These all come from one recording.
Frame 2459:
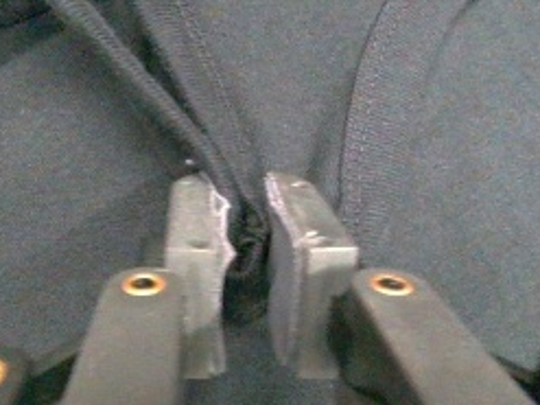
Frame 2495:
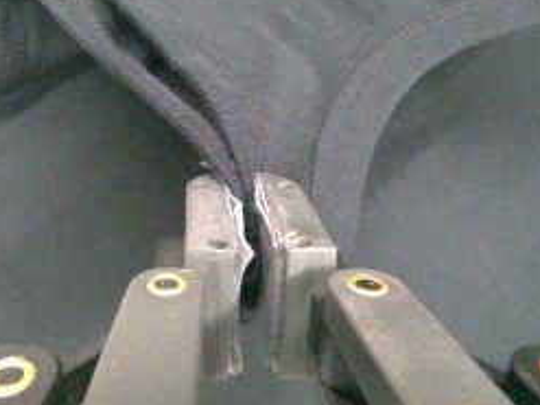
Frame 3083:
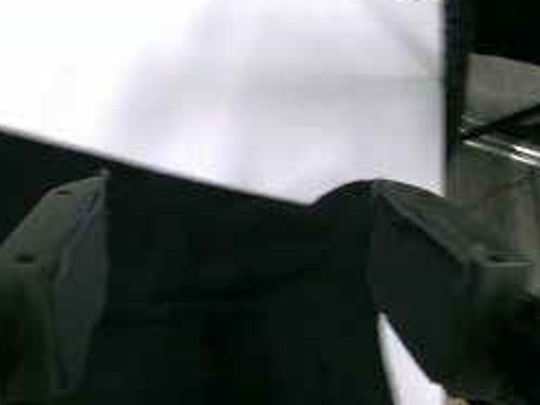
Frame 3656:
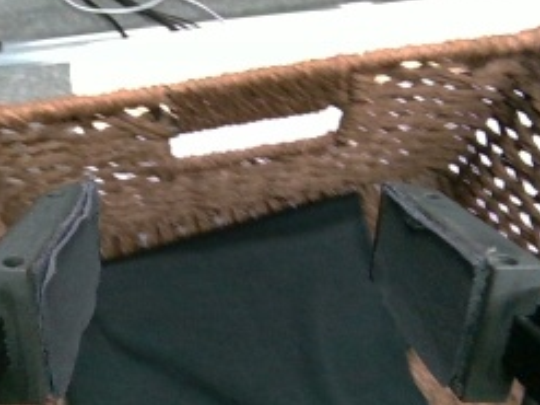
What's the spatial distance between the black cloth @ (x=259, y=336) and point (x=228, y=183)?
About 8.2 centimeters
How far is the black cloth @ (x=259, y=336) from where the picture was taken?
About 24.7 centimeters
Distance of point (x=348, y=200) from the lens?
About 28.4 centimeters
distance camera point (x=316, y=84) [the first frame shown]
About 12.7 centimeters
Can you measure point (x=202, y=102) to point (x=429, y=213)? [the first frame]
About 6.3 centimeters
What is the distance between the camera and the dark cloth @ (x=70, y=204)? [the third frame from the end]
About 17.2 centimeters
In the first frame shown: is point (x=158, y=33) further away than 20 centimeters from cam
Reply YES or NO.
NO
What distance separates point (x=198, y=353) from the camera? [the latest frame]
About 23.9 centimeters
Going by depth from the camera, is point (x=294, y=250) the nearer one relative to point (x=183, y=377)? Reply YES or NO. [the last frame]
NO
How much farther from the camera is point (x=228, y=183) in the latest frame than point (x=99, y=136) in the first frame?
15.4 centimeters
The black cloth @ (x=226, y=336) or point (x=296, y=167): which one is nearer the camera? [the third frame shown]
The black cloth @ (x=226, y=336)
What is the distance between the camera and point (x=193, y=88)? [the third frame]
About 19.7 centimeters
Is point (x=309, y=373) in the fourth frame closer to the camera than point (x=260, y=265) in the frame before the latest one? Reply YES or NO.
NO
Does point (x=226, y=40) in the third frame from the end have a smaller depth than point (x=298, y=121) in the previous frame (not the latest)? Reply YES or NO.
YES
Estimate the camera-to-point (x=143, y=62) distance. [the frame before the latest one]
About 19.7 centimeters
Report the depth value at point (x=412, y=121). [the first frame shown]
About 13.1 centimeters
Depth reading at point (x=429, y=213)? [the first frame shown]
About 12.6 centimeters
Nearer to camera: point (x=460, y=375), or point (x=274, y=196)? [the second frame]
Point (x=460, y=375)
